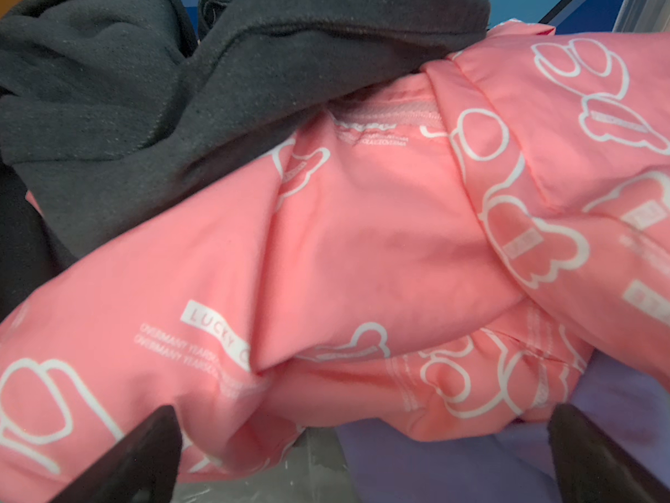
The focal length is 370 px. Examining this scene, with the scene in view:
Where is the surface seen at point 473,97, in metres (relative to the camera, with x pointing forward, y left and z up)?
(0.131, -0.052, 0.054)

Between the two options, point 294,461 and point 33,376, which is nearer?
point 33,376

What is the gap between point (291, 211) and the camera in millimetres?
116

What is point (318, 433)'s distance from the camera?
0.571ft

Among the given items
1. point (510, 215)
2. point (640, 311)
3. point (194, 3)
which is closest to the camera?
point (640, 311)

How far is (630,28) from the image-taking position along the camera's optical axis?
354mm

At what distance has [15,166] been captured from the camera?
14.6cm

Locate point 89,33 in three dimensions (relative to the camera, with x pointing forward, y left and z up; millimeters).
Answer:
(186, 121, 102)

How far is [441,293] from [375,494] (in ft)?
0.275

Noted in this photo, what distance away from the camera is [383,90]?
14.6cm

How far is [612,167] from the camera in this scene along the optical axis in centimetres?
10.6

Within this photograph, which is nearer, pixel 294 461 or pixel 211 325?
pixel 211 325

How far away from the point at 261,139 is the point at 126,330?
6.3cm

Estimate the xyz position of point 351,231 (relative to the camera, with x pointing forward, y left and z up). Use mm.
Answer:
(114, -5, 6)

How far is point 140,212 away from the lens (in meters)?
0.122

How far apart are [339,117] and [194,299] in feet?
0.264

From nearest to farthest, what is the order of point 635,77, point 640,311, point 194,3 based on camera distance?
point 640,311 → point 635,77 → point 194,3

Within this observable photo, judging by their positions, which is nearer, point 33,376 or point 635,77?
point 33,376

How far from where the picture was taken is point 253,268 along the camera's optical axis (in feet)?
0.348

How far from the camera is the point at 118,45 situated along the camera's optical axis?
16.8cm

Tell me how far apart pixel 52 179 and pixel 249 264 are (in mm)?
86

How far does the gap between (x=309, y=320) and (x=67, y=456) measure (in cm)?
6.7

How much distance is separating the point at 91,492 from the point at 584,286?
110mm
